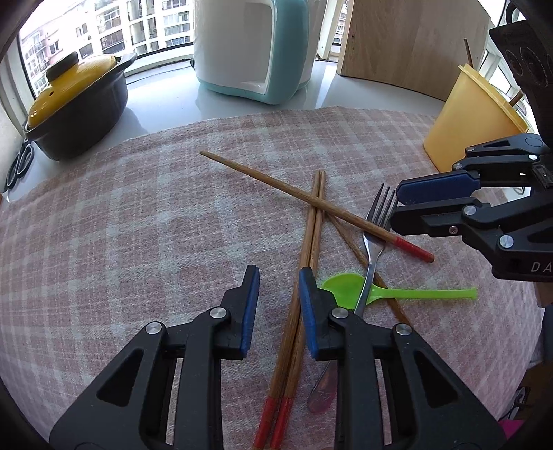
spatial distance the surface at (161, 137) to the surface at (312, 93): 0.204 m
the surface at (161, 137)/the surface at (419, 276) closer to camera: The surface at (419, 276)
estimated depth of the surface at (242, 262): 0.138 m
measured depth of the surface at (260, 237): 0.148 m
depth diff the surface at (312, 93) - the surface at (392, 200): 0.087 m
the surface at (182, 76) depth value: 0.261 m
